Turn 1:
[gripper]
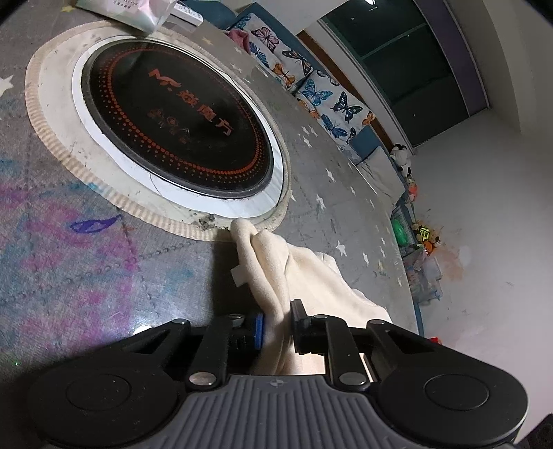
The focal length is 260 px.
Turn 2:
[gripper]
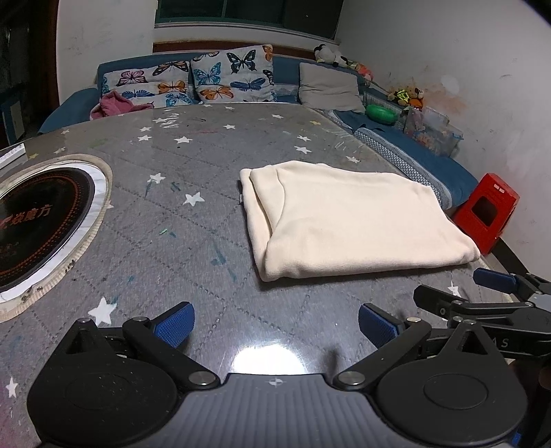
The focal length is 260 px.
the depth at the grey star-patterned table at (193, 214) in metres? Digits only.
0.252

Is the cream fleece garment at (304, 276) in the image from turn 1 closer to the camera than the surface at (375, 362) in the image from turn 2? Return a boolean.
false

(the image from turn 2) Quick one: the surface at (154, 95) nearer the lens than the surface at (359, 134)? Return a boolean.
true

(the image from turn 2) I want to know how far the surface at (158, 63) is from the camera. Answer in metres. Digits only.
1.310

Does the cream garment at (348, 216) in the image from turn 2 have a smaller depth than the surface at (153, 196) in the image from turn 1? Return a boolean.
false

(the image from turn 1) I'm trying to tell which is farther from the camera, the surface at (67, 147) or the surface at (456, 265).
surface at (456, 265)

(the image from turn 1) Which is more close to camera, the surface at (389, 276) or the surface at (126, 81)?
surface at (126, 81)

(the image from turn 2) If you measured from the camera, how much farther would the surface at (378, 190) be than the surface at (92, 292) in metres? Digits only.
0.145

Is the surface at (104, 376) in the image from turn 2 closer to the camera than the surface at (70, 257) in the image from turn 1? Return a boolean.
true

